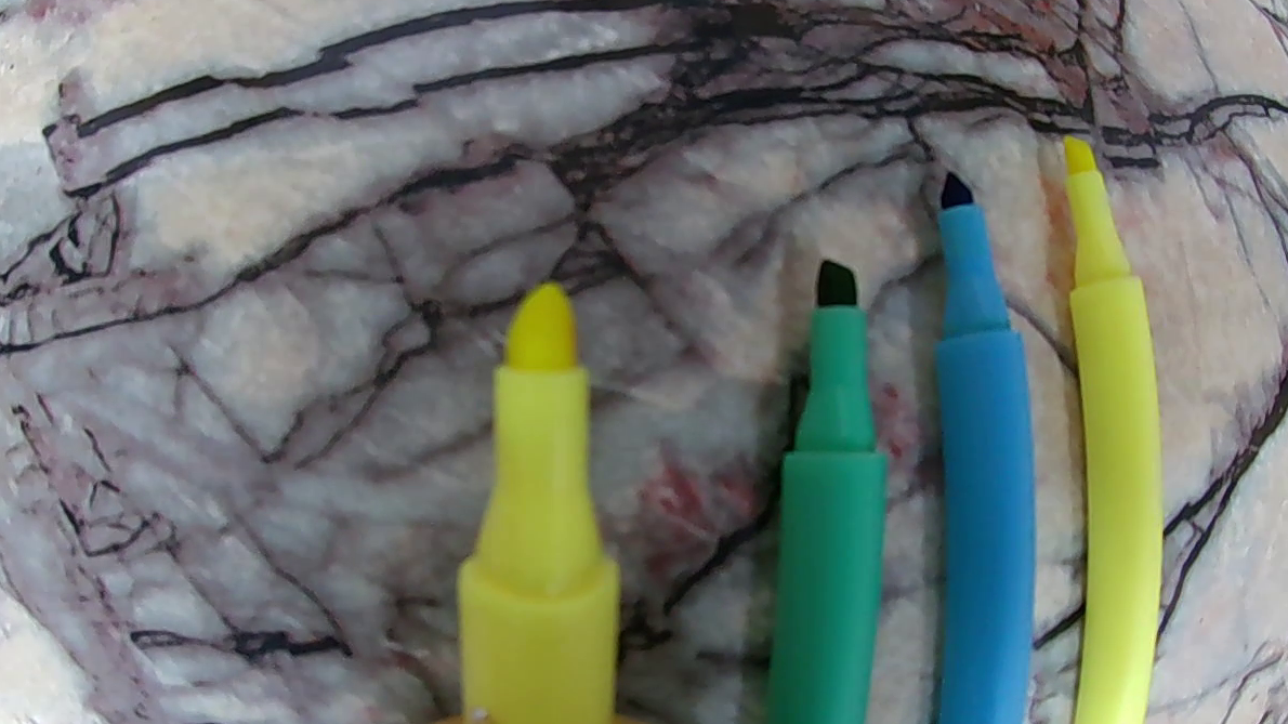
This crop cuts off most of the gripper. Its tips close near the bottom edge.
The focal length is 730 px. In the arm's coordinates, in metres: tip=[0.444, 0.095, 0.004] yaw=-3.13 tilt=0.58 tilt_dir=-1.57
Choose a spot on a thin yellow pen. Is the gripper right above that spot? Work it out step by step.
Thin yellow pen: at (1109, 485)
Where the gripper would land: (560, 691)
Offset right in the image: about 0.092 m
Offset up in the image: about 0.022 m
Image right, in the arm's axes = (cos(yaw), sin(yaw)) = (cos(-3.13), sin(-3.13)) = (-1.000, -0.012)
Image up, in the arm's axes = (-sin(yaw), cos(yaw)) = (0.012, -1.000)
Move = offset right * image right + offset up * image up = 0.092 * (-1.000, -0.012) + 0.022 * (0.012, -1.000) = (-0.092, -0.023) m
New position = tip + move = (0.444, 0.095) + (-0.092, -0.023) = (0.352, 0.072) m
Distance to move = sqrt((-0.092)^2 + (-0.023)^2) = 0.095 m
Lined up (within 0.02 m)? 0.095 >= 0.02, so no
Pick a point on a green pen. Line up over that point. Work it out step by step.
Green pen: at (829, 514)
Where the gripper would land: (560, 691)
Offset right in the image: about 0.035 m
Offset up in the image: about 0.025 m
Image right, in the arm's axes = (cos(yaw), sin(yaw)) = (cos(-3.13), sin(-3.13)) = (-1.000, -0.012)
Image up, in the arm's axes = (-sin(yaw), cos(yaw)) = (0.012, -1.000)
Move = offset right * image right + offset up * image up = 0.035 * (-1.000, -0.012) + 0.025 * (0.012, -1.000) = (-0.035, -0.025) m
New position = tip + move = (0.444, 0.095) + (-0.035, -0.025) = (0.409, 0.070) m
Distance to move = sqrt((-0.035)^2 + (-0.025)^2) = 0.043 m
Lined up already (within 0.02 m)? 0.043 >= 0.02, so no
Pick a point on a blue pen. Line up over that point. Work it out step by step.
Blue pen: at (975, 525)
Where the gripper would land: (560, 691)
Offset right in the image: about 0.060 m
Offset up in the image: about 0.020 m
Image right, in the arm's axes = (cos(yaw), sin(yaw)) = (cos(-3.13), sin(-3.13)) = (-1.000, -0.012)
Image up, in the arm's axes = (-sin(yaw), cos(yaw)) = (0.012, -1.000)
Move = offset right * image right + offset up * image up = 0.060 * (-1.000, -0.012) + 0.020 * (0.012, -1.000) = (-0.060, -0.021) m
New position = tip + move = (0.444, 0.095) + (-0.060, -0.021) = (0.384, 0.074) m
Distance to move = sqrt((-0.060)^2 + (-0.021)^2) = 0.064 m
Lined up already (within 0.02 m)? 0.064 >= 0.02, so no
